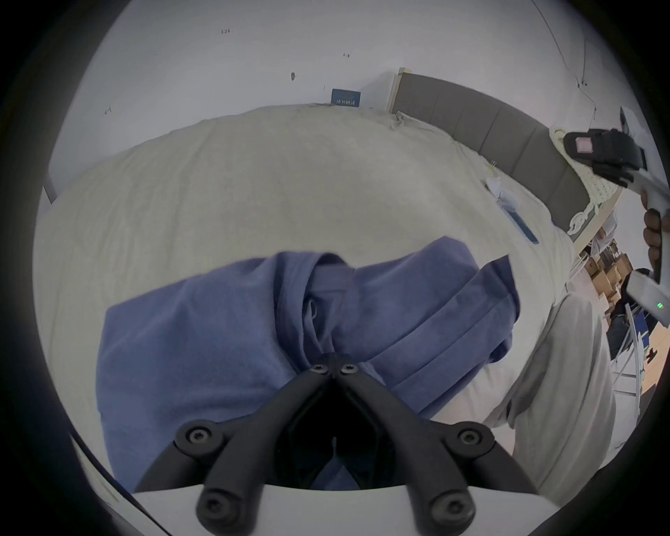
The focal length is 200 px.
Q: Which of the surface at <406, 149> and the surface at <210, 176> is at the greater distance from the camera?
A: surface at <406, 149>
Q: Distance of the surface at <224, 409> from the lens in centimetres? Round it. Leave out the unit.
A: 10
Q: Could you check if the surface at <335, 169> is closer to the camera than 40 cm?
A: Yes.
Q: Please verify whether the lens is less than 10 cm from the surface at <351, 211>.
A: No.
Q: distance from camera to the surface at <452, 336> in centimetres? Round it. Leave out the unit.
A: 14
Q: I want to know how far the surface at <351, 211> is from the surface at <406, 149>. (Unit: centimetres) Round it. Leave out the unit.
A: 36
